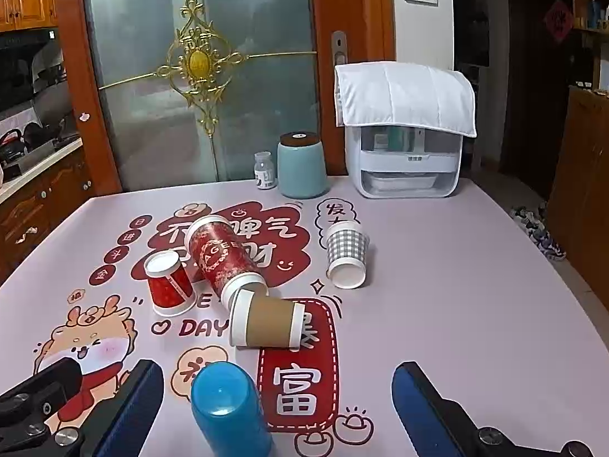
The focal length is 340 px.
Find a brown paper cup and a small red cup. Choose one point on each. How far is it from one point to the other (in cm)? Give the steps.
Brown paper cup: at (261, 319), depth ~ 39.4 cm
Small red cup: at (171, 289), depth ~ 46.9 cm
Offset across the image ~ 13.5 cm
Depth offset = 46.9 - 39.4 = 7.5 cm
Straight-line distance = sqrt(offset across the image**2 + depth offset**2) = sqrt(13.5**2 + 7.5**2) = 15.4 cm
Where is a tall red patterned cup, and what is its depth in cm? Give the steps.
Position in the image: (214, 247)
Edges: (203, 274), (243, 249)
Span in the image = sqrt((243 - 203)**2 + (274 - 249)**2) = 47 px
Physical span ~ 6.9 cm
Depth = focal length * physical span / span in the image = 340 * 6.9 / 47 = 49.9 cm
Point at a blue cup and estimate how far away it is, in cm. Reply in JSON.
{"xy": [227, 410], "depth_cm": 25.1}
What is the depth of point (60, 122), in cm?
174.9
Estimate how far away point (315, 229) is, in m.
0.650
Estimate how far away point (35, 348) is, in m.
0.448
